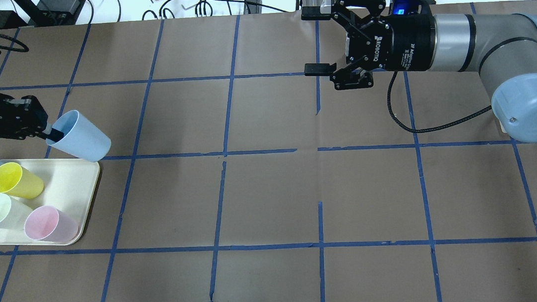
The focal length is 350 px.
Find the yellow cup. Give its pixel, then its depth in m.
(8, 178), 0.844 m
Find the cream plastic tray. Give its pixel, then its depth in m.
(0, 235), 0.831 m
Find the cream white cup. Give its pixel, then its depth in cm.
(7, 212), 77.9 cm
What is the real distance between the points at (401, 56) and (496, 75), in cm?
11.4
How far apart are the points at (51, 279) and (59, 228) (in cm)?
12.4
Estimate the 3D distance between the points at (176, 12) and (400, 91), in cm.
83.2
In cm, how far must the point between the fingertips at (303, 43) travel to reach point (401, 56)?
13.5
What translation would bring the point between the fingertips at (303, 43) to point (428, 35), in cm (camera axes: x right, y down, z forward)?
15.9, 0.3, -4.4
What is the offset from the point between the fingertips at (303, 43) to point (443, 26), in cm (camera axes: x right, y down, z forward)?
17.8, -0.8, -4.5
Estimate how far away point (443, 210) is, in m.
0.803
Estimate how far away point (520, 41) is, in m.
0.410
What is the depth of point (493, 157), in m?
0.847
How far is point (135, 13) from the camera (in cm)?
121.9
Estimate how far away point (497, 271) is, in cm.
74.2
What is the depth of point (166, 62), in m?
1.033
